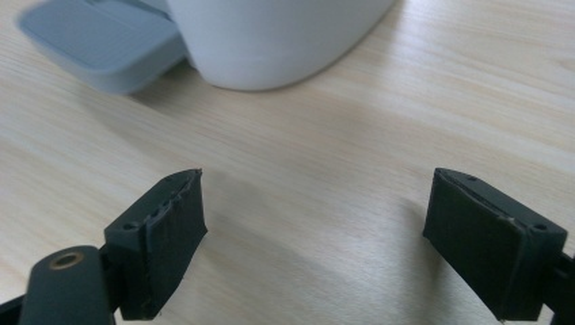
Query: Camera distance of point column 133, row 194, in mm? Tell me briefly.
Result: 118 millimeters from the camera.
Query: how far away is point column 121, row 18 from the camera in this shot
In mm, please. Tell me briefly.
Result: It's about 119 millimeters away.
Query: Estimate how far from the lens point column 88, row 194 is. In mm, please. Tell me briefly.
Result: I'd estimate 119 millimeters.
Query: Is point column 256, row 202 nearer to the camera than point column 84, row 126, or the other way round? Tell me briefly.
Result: Point column 256, row 202 is in front.
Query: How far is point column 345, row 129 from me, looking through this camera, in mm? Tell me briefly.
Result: It's roughly 129 millimeters from the lens.
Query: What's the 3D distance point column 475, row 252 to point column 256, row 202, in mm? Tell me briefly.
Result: I get 72 millimeters.
